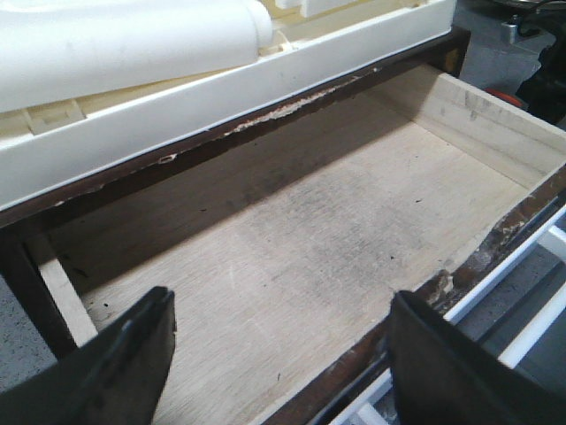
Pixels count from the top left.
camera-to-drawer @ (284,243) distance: 11.1 inches
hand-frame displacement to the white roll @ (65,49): 3.2 inches to the left, 2.6 inches up and 3.2 inches forward
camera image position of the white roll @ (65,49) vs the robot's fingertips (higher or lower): higher
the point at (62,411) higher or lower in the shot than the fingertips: lower
